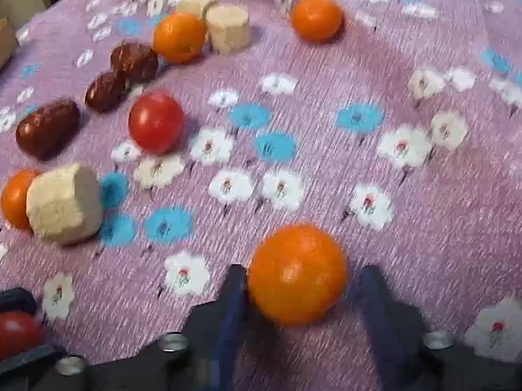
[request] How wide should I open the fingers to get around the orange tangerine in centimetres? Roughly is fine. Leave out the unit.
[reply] 3
